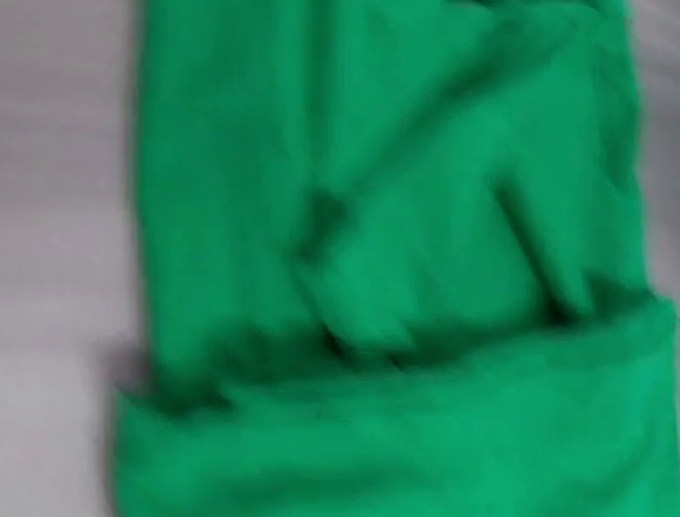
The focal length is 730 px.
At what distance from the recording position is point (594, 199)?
0.33 metres

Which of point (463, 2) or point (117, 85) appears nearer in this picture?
point (117, 85)

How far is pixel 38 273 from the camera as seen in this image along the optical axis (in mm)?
184

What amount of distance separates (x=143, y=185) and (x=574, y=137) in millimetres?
211

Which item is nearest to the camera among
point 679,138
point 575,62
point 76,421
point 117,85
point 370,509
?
point 76,421

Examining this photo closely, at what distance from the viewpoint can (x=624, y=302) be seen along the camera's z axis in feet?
1.08

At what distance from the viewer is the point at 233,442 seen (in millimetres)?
207

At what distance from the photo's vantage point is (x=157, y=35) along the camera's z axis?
0.21m

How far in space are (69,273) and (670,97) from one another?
1.323 feet

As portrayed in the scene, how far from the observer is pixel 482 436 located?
0.27 metres

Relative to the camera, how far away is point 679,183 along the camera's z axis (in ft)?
1.39

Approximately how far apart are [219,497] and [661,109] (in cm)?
37.1

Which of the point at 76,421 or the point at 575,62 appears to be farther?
the point at 575,62

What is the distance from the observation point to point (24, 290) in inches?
7.09

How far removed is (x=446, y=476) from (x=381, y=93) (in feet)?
0.46

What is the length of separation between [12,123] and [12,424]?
8.2 cm

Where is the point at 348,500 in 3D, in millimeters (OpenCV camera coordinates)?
(3, 79, 227)

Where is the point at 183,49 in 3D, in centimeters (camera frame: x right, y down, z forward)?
(-4.9, -6.4, 21.5)

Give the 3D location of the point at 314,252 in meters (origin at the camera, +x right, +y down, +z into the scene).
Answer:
(-0.008, -0.002, 0.231)

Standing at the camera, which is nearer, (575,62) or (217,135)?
(217,135)

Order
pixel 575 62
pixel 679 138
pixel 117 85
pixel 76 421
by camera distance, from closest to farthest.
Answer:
pixel 76 421 → pixel 117 85 → pixel 575 62 → pixel 679 138

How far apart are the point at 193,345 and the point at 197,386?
12mm

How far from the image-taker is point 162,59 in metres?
0.21
